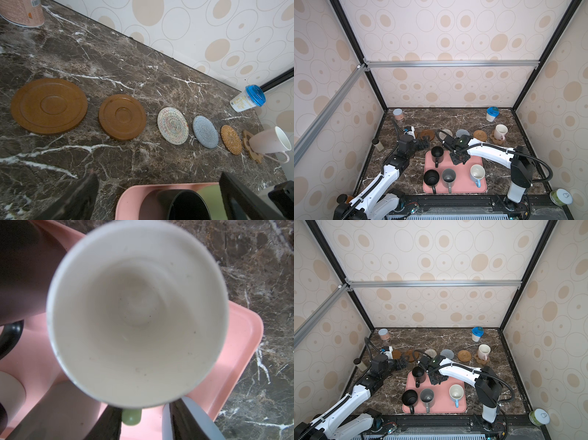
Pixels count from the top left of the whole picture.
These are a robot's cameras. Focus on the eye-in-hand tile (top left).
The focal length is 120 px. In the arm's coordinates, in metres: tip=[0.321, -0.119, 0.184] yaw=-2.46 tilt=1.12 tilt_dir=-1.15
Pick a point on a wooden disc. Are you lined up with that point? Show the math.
Wooden disc: at (49, 106)
Where the gripper would land if lowered straight down: (112, 189)
Gap right in the image: about -0.139 m
Gap up in the image: about 0.121 m
Image right, in the arm's axes = (cos(yaw), sin(yaw)) = (cos(-2.46), sin(-2.46)) = (-0.777, -0.630)
Image up, in the arm's axes = (-sin(yaw), cos(yaw)) = (0.630, -0.777)
Move = gap right * image right + gap up * image up = -0.139 * (-0.777, -0.630) + 0.121 * (0.630, -0.777) = (0.184, -0.006) m
Target = tip + move = (0.321, -0.119) + (0.184, -0.006) = (0.505, -0.125) m
Distance to move = sqrt(0.184^2 + (-0.006)^2) = 0.184 m
Lined up (within 0.02 m)? 0.184 >= 0.02, so no
